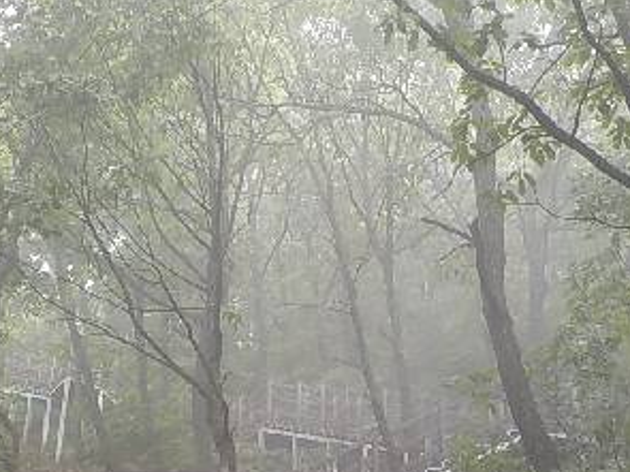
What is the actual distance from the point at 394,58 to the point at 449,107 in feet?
6.00

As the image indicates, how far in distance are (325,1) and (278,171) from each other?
29.2 feet

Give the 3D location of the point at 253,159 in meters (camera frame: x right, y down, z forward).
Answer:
(-1.32, -1.59, 21.09)

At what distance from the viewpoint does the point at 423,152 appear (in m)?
24.7

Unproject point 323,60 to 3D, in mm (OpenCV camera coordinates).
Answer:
(177, -3585, 20830)

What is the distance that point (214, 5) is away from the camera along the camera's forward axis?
14630 millimetres

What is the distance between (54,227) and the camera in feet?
50.8

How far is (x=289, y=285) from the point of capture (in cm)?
3752

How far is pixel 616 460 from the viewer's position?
14.9 metres

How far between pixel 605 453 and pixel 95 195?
8.82 meters

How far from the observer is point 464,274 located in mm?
19478

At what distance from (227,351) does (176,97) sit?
18.5 metres

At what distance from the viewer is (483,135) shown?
30.2 ft

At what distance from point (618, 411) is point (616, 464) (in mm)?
1042

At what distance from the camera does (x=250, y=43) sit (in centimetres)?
1783

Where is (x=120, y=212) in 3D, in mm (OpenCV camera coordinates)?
(-4131, -463, 20921)

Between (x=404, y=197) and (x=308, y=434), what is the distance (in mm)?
11387

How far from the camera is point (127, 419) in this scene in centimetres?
2369
